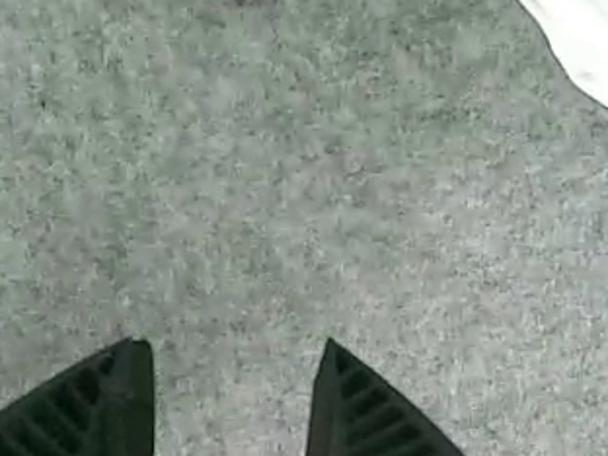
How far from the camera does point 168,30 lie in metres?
0.22

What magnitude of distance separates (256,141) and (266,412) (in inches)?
3.18

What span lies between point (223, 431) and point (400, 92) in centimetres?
10.9

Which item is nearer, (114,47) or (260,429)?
(114,47)

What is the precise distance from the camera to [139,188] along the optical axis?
23.0 centimetres

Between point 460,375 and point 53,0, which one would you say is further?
point 460,375

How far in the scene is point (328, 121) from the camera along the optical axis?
234 millimetres

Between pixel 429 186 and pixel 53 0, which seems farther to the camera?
pixel 429 186

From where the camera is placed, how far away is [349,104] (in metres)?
0.23

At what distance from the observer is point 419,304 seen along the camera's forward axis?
0.25m

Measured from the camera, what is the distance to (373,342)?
0.838ft

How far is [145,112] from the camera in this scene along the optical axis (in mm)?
225

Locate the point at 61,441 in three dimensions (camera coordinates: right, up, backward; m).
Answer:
(-0.031, -0.027, -0.109)

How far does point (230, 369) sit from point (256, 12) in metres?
0.10

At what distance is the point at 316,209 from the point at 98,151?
61 mm

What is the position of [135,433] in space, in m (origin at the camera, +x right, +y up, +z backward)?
(-0.023, -0.028, -0.120)

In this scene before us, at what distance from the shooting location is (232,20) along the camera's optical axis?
221 mm

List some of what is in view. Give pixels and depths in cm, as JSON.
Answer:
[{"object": "white shirt", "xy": [595, 30], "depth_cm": 21.9}]
